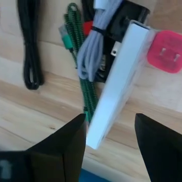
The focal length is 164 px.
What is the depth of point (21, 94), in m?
0.30
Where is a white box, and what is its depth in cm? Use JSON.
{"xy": [117, 83], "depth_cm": 12.9}
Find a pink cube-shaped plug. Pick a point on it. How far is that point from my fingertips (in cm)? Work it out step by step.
Where the fingertips would meet: pixel (112, 121), depth ≈ 11.0 cm
Pink cube-shaped plug: pixel (170, 45), depth ≈ 14.5 cm
Ahead = object depth − fingertip depth = 14.5 − 11.0 = 3.5 cm
Right of the fingertips ≈ 5.5 cm
Down from the fingertips ≈ -6.1 cm
Straight-line distance = √(ahead² + right² + down²) = √(3.5² + 5.5² + (-6.1)²) = 8.9 cm
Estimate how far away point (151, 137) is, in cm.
8.1
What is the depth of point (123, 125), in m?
0.24
